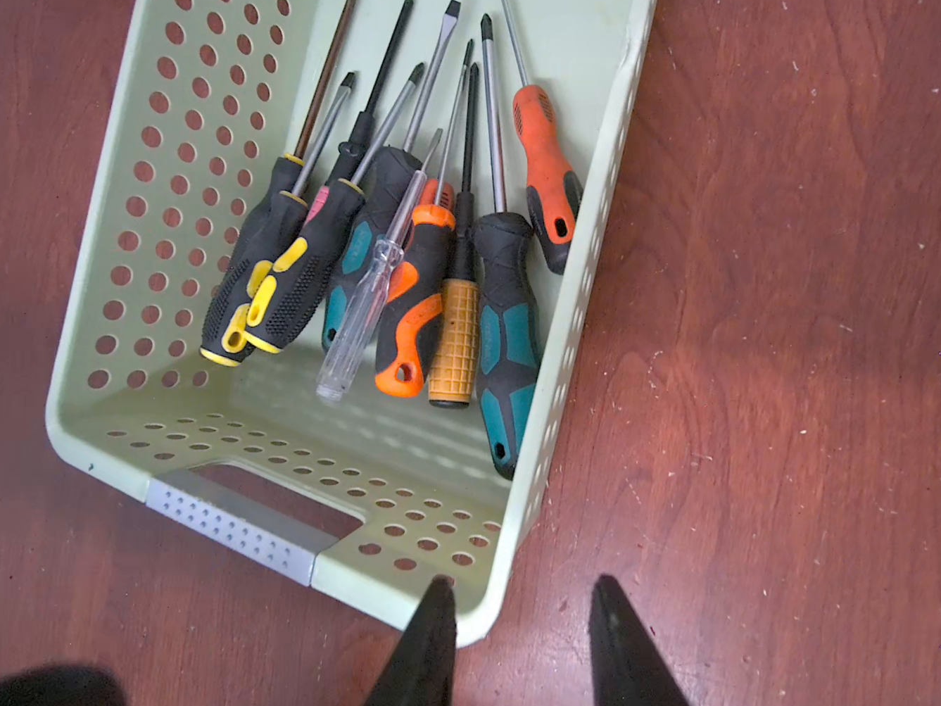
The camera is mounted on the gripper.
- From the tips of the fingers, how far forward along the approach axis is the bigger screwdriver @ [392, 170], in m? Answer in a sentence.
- The axial distance from the jaws to the bigger screwdriver @ [392, 170] is 0.179 meters.
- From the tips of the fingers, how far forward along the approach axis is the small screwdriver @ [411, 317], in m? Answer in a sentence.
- The axial distance from the jaws to the small screwdriver @ [411, 317] is 0.120 meters.
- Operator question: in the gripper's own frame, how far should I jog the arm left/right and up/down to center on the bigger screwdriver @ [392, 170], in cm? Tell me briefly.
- Move 7.0 centimeters left and 5.3 centimeters up.
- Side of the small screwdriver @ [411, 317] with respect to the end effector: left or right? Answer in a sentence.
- To line up with the small screwdriver @ [411, 317], the gripper must shift left.
